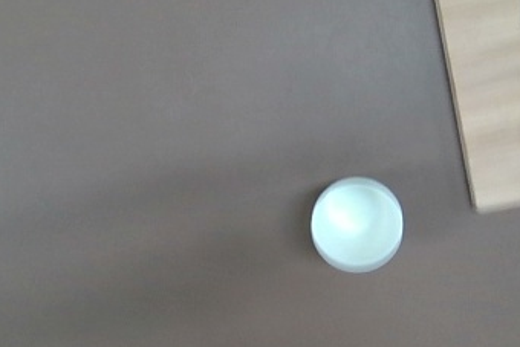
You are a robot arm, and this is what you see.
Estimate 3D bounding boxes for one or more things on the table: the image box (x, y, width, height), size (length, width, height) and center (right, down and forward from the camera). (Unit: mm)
- small white bowl: [310, 177, 94, 97], [79, 77, 73], [87, 42, 546] mm

